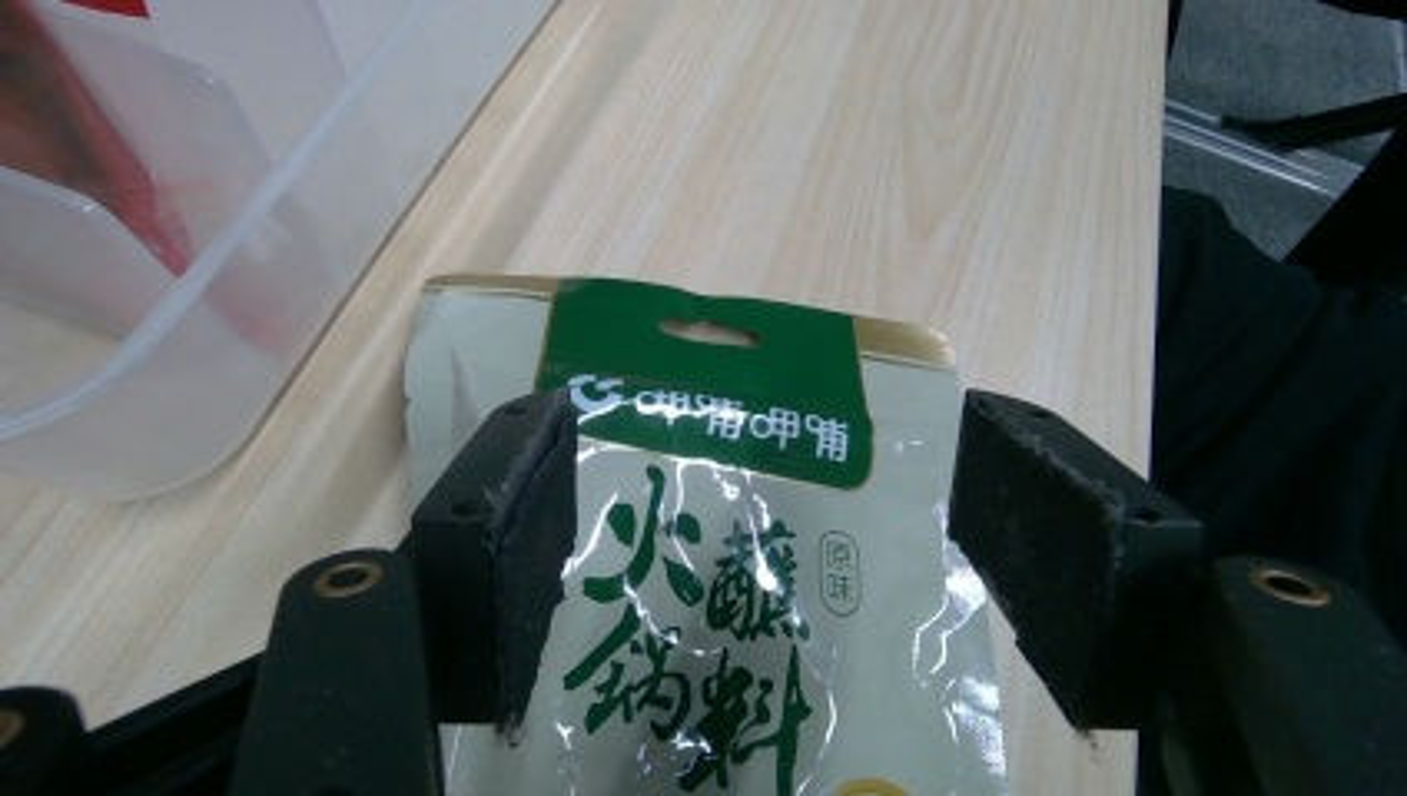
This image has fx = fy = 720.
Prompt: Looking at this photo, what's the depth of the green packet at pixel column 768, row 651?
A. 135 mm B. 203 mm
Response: A.

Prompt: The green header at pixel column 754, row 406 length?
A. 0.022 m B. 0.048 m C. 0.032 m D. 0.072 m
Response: D.

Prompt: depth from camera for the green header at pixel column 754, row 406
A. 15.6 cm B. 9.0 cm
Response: A.

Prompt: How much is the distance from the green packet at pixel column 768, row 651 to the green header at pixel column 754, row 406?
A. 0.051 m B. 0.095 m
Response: A.

